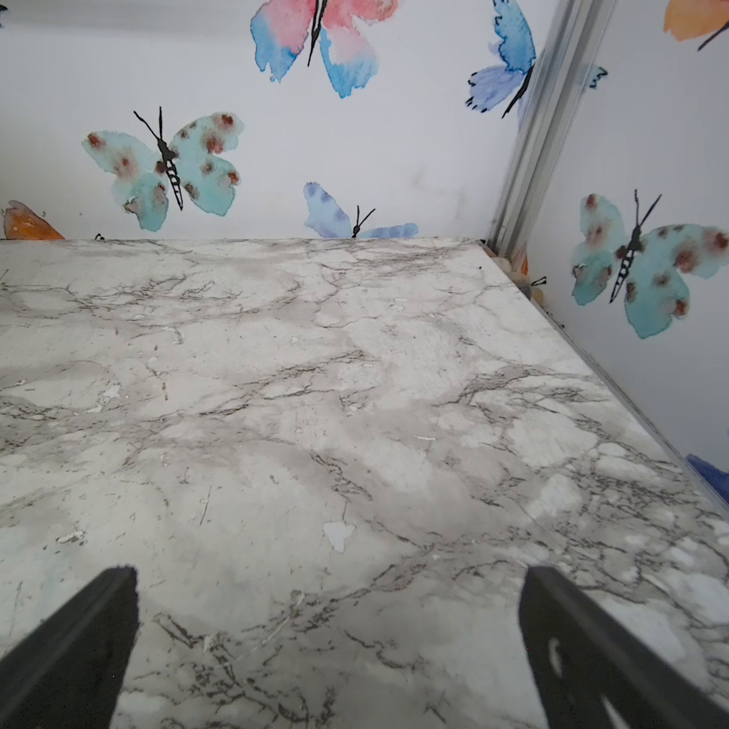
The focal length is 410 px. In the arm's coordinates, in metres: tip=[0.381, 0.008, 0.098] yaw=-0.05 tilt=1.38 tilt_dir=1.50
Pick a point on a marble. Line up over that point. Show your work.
Marble: pixel (312, 426)
Spot straight below the gripper: (303, 715)
Error right in the image ≈ 0.002 m
Error up in the image ≈ 0.129 m
Image right, in the arm's axes = (cos(yaw), sin(yaw)) = (cos(-0.05), sin(-0.05)) = (0.999, -0.050)
Image up, in the arm's axes = (-sin(yaw), cos(yaw)) = (0.050, 0.999)
Move = error right × image right + error up × image up = 0.002 × (0.999, -0.050) + 0.129 × (0.050, 0.999) = (0.008, 0.129) m
New position = tip + move = (0.381, 0.008) + (0.008, 0.129) = (0.389, 0.137) m
Distance to move = √(0.008² + 0.129²) = 0.129 m
Lined up already (within 0.02 m)? 0.129 ≥ 0.02, so no
